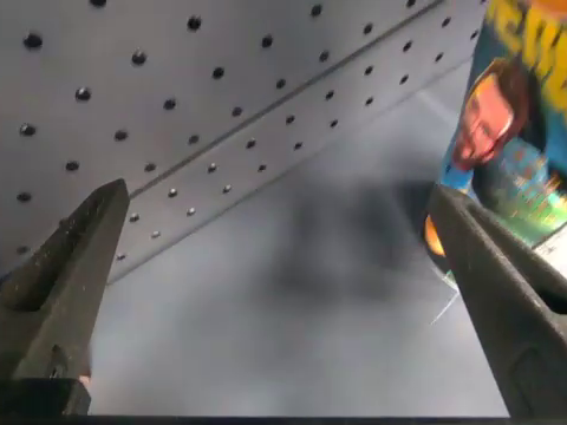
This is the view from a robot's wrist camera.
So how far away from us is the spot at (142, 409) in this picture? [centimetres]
19.4 cm
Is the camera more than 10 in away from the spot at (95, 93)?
no
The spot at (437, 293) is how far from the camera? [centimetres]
19.7 cm
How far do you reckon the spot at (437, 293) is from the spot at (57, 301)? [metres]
0.171 m
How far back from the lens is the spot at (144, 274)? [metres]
0.228 m
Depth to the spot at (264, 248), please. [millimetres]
222 mm
